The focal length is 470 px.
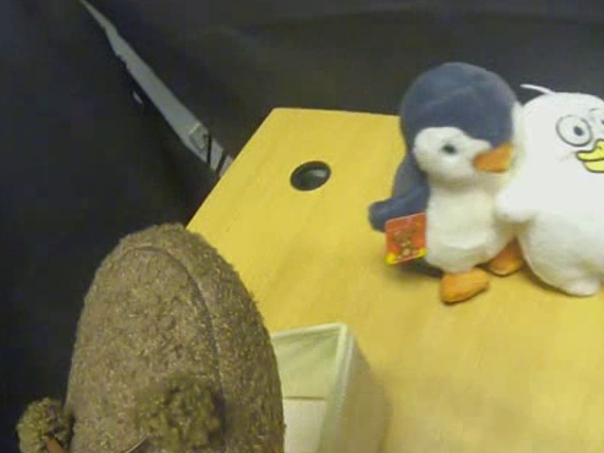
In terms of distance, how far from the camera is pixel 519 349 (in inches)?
15.70

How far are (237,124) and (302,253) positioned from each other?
20.53 inches

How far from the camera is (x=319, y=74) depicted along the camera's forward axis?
0.763 metres

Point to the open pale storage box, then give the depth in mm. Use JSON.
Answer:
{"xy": [338, 421], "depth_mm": 250}

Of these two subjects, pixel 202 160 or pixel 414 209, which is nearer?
pixel 414 209

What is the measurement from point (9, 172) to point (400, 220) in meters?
0.710

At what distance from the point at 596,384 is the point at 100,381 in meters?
0.413

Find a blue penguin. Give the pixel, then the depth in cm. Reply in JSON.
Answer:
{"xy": [454, 176], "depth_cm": 36.0}

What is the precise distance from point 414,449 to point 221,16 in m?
0.772

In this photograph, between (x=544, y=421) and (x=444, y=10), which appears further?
(x=444, y=10)

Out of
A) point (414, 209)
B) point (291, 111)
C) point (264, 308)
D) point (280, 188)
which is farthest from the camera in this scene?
point (291, 111)

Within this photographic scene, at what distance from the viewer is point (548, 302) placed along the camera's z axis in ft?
1.388

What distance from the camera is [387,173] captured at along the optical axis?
0.631 meters

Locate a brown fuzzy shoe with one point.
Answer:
(167, 400)

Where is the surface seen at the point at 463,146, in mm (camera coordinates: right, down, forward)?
(118, -72, 333)

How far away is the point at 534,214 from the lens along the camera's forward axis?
1.190ft

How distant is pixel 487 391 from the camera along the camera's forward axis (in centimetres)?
38.0

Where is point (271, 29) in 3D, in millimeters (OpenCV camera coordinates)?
(-38, -378, 721)

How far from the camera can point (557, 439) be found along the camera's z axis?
0.326 metres

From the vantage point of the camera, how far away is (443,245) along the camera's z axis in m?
0.414
